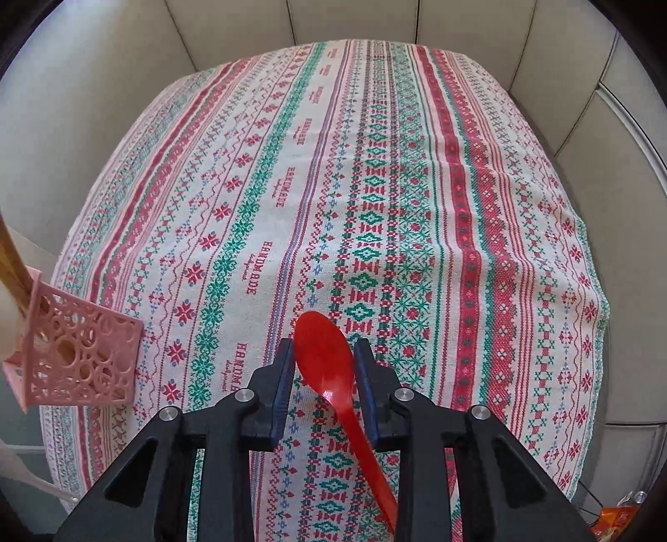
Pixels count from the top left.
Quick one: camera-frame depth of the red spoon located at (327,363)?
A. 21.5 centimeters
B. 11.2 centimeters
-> B
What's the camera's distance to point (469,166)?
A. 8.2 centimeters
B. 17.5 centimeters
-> B
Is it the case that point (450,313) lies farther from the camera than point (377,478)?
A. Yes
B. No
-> A
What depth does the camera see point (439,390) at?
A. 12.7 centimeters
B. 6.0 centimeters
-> A
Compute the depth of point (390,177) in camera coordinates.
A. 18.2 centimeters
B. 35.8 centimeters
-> A
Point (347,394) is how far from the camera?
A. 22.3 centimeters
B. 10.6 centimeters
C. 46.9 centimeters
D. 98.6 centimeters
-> B
